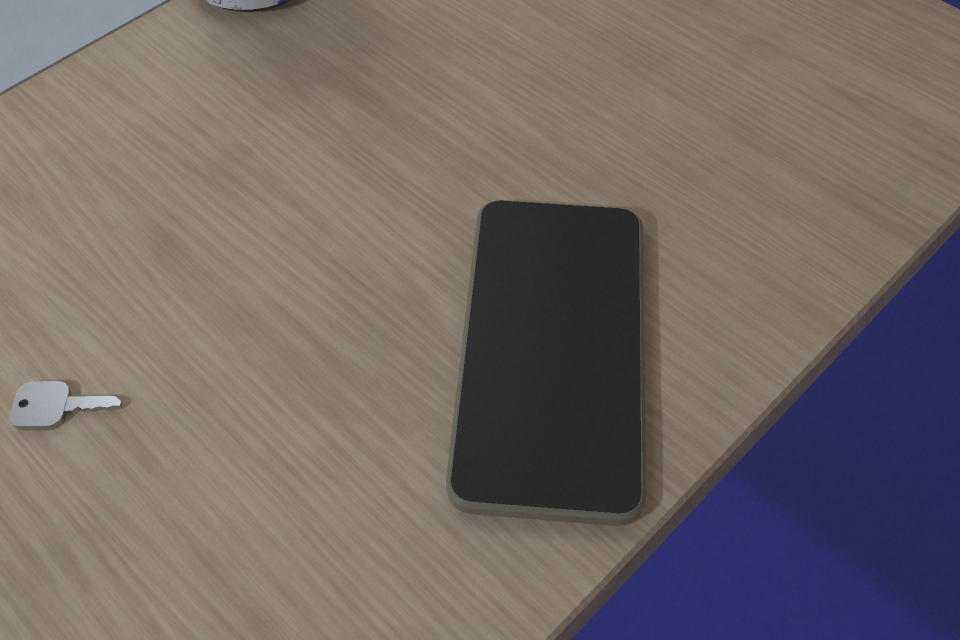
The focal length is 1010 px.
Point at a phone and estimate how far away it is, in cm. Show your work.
Position in the image: (552, 367)
Opposite edges: (461, 354), (644, 368)
Apparent size = sqrt((644 - 461)^2 + (368 - 354)^2) = 184 px
True size: about 7.4 cm
Distance = focal length * true size / apparent size = 1010 * 7.4 / 184 = 40.6 cm
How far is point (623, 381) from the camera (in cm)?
40.6
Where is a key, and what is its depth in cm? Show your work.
Position in the image: (52, 405)
Opposite edges: (12, 406), (121, 406)
Apparent size = 121 - 12 = 109 px
True size: about 4.3 cm
Distance = focal length * true size / apparent size = 1010 * 4.3 / 109 = 39.8 cm
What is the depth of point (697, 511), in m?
1.190
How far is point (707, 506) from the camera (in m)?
1.194
